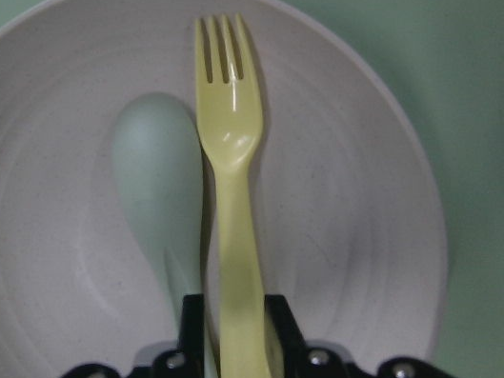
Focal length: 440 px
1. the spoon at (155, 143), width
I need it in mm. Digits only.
30
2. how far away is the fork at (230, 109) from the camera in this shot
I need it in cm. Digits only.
16.6
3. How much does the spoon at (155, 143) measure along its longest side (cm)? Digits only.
7.8
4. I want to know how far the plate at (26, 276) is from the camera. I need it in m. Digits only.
0.184
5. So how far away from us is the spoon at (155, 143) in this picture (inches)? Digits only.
6.5
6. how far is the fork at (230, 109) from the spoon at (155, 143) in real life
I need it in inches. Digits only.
1.2
